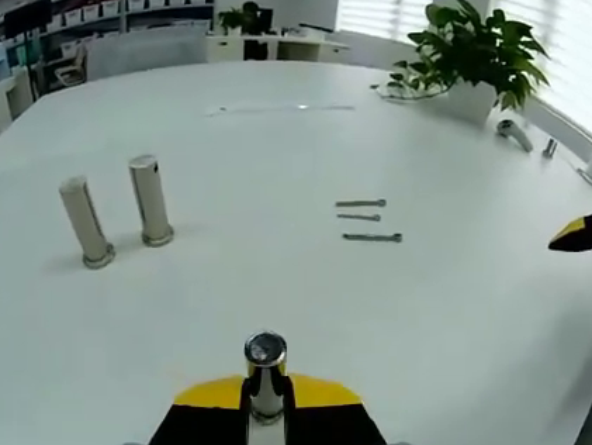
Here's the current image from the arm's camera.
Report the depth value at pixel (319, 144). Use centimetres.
About 37.9 cm
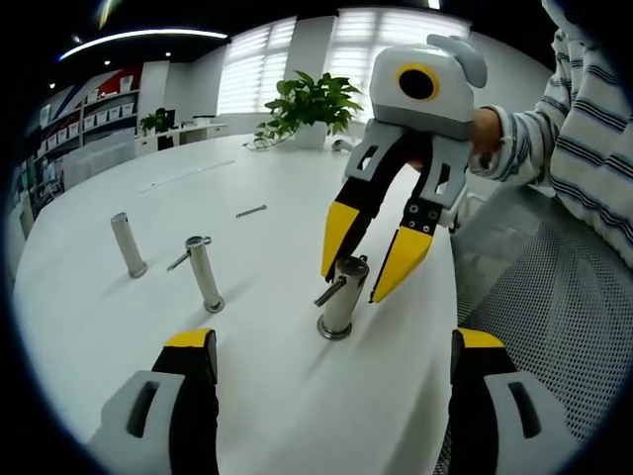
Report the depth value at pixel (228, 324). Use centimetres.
About 13.9 cm
